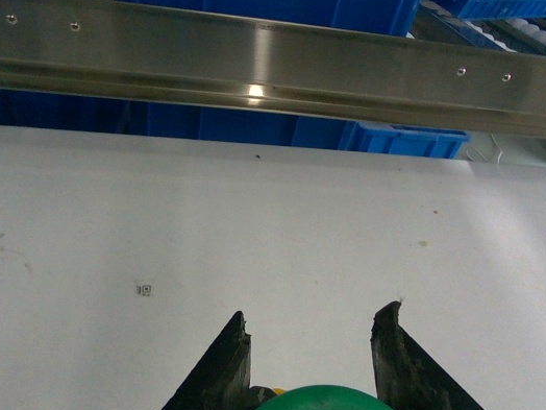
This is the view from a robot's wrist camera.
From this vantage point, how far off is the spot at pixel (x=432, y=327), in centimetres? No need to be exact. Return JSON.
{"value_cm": 41}
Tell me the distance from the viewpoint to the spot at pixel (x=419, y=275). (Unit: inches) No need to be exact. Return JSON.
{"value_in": 18}
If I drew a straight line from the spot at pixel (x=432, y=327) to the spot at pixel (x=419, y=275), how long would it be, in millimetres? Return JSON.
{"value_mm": 61}
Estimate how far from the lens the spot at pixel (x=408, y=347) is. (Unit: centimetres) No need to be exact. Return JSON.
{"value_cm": 8}
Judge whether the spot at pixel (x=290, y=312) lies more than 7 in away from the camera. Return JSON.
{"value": true}
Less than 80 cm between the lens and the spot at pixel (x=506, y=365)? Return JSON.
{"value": true}
